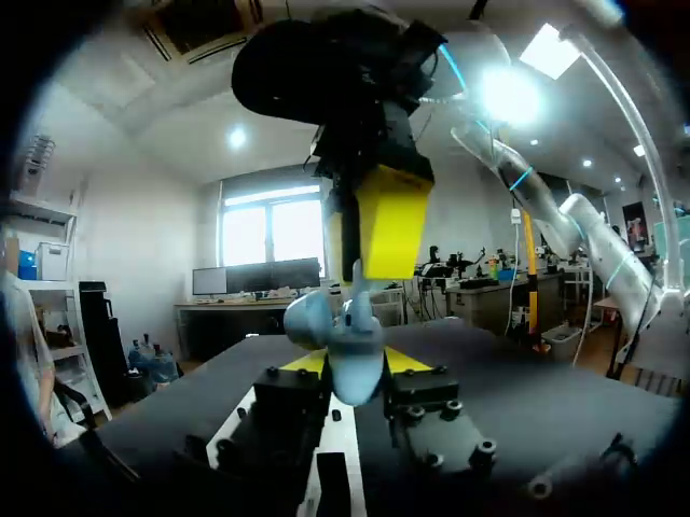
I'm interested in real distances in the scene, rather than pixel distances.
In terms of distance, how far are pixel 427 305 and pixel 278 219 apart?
2.194 m

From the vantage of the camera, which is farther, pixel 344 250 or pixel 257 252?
pixel 257 252

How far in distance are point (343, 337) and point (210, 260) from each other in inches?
131.44

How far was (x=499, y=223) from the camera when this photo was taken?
2.700 m

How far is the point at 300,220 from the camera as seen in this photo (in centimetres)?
294.9

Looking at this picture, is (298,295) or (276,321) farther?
(298,295)

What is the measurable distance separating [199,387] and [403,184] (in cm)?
43.0

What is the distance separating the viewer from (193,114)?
1361mm

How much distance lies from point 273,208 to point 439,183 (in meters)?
2.305

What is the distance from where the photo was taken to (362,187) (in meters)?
0.081

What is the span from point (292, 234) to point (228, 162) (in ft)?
4.377

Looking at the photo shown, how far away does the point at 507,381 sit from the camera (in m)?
0.232

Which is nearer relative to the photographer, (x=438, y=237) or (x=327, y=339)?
(x=327, y=339)

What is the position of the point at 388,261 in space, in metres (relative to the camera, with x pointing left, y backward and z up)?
(-0.012, -0.079, 0.001)

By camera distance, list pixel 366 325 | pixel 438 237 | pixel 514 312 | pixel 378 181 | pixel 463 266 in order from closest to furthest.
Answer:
pixel 378 181, pixel 366 325, pixel 514 312, pixel 463 266, pixel 438 237

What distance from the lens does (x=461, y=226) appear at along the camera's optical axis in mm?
2739

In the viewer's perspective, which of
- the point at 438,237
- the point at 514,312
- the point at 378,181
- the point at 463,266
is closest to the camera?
the point at 378,181

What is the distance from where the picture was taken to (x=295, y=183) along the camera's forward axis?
287.8cm

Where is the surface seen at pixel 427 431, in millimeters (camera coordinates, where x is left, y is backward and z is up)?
(-24, -57, -55)

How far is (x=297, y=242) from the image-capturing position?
292.1 cm

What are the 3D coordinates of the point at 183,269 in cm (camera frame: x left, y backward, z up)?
(220.1, -231.4, -8.4)

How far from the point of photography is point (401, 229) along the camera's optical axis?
0.077 metres

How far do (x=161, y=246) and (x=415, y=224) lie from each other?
2935 mm
